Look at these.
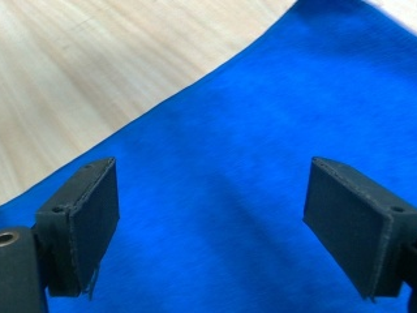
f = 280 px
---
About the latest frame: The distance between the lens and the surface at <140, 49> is 227 millimetres.
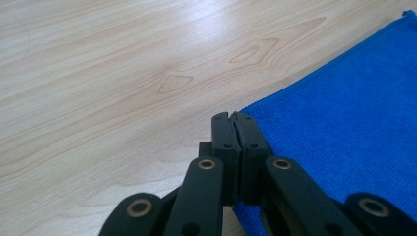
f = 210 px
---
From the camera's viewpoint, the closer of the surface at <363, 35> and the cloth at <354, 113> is the cloth at <354, 113>.
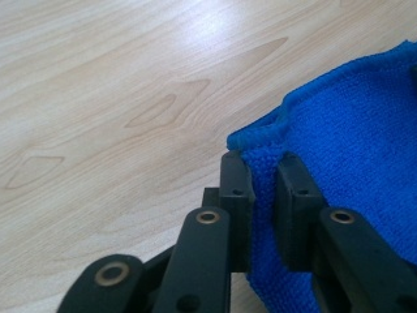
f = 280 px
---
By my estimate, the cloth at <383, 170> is 110 millimetres from the camera.
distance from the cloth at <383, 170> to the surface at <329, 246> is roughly 69 millimetres
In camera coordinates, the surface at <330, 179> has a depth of 103 millimetres.
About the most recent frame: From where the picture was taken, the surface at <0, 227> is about 146 millimetres away.
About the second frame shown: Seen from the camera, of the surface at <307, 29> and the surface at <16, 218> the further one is the surface at <307, 29>.
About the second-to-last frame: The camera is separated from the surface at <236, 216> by 111 millimetres.
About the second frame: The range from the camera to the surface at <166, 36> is 202 millimetres.
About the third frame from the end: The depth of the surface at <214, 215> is 152 millimetres.
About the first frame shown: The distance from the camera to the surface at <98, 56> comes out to 226 millimetres.
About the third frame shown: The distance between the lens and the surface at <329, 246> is 60 millimetres.
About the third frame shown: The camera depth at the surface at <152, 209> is 148 millimetres.
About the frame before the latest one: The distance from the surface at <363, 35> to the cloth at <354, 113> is 110 millimetres.
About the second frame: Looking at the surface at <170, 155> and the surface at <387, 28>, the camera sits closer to the surface at <170, 155>.
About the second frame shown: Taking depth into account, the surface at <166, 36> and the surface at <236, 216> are 167 millimetres apart.
